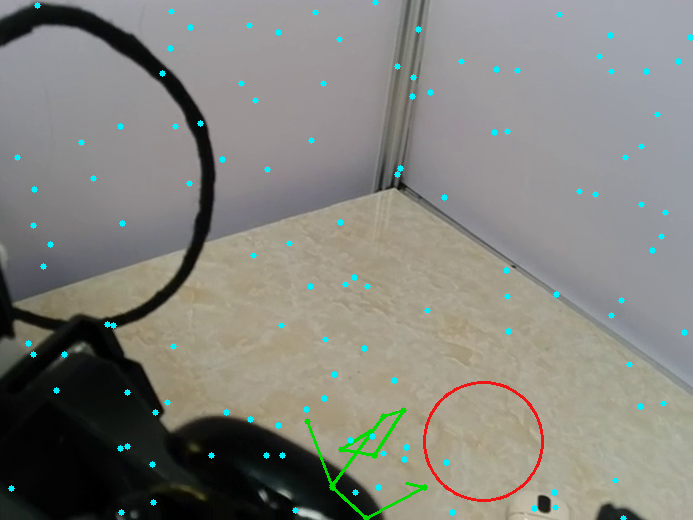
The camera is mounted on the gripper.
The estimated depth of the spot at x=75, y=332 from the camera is 17.3cm.
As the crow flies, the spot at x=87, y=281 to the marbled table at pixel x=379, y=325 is 36.0cm.
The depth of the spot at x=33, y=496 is 13.4cm.
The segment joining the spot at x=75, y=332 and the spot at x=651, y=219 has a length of 63.8cm.
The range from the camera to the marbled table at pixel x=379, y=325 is 63.6cm.
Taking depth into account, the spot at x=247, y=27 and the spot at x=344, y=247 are 31.7cm apart.
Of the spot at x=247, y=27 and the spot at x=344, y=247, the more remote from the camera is the spot at x=344, y=247.
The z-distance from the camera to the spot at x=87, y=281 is 64.3cm.
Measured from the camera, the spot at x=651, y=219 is 60.9cm away.
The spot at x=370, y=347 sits 60.5cm from the camera.
